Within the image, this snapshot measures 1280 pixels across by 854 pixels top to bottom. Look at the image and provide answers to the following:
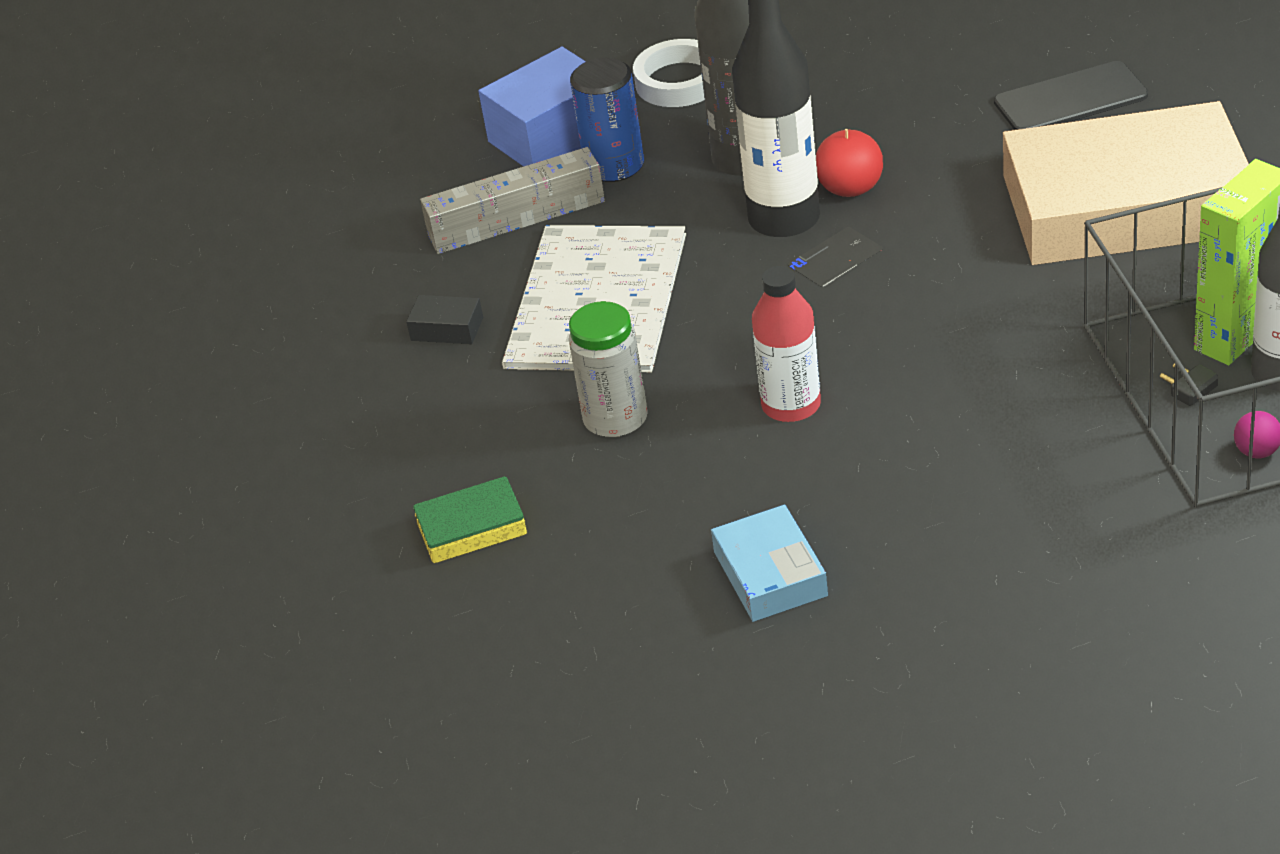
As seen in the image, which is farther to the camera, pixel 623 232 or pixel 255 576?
pixel 623 232

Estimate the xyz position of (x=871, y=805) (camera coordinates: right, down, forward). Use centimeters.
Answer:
(18.7, 30.5, 195.0)

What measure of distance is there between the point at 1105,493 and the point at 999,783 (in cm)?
34.8

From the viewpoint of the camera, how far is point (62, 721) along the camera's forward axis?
2123 millimetres

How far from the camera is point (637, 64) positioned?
273.9cm

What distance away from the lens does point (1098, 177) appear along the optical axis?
7.969ft

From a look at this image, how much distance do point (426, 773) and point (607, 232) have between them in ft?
2.376

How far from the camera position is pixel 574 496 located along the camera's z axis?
225.9cm

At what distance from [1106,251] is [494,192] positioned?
0.669 meters

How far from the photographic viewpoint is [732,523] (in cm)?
216.4

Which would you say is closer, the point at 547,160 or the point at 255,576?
the point at 255,576

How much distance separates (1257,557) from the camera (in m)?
2.101

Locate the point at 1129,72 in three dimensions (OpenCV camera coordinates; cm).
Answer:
(53.5, -38.8, 264.3)

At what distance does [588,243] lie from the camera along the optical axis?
2.528m

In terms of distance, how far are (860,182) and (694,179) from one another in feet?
0.637

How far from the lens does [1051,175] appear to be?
8.007 ft

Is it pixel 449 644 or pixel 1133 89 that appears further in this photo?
pixel 1133 89

